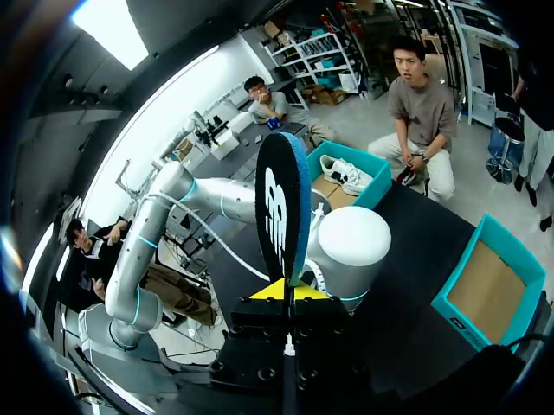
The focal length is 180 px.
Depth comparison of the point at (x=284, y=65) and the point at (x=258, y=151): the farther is the point at (x=284, y=65).
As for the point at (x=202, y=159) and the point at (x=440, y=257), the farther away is the point at (x=202, y=159).
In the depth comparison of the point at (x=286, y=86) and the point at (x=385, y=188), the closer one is the point at (x=385, y=188).
